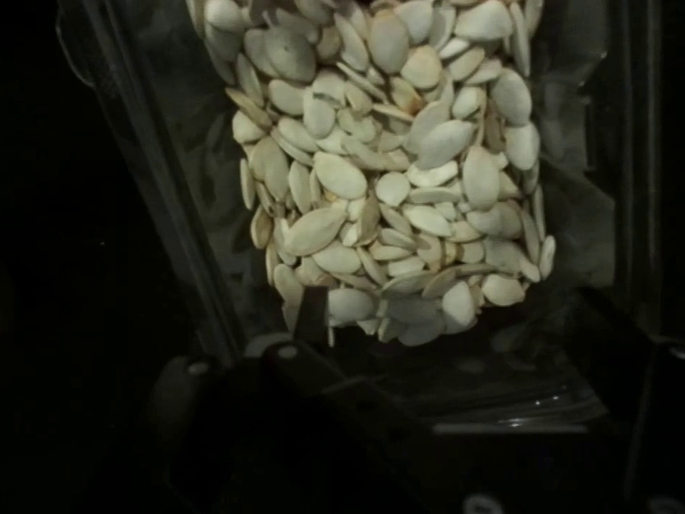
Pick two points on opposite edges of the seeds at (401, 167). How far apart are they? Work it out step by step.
Real size ≈ 10.4 cm
Edge pixels: (240, 176), (538, 161)
Apparent size = √((538 - 240)² + (176 - 161)²) = 298 px
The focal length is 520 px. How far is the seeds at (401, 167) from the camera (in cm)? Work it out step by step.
Depth = focal length × real size / apparent size = 520 × 10.4 / 298 = 18.1 cm
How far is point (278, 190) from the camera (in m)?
0.186
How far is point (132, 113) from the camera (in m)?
0.140
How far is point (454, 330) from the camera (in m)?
0.212
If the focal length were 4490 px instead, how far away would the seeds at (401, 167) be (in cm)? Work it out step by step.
Depth = focal length × real size / apparent size = 4490 × 10.4 / 298 = 156.7 cm
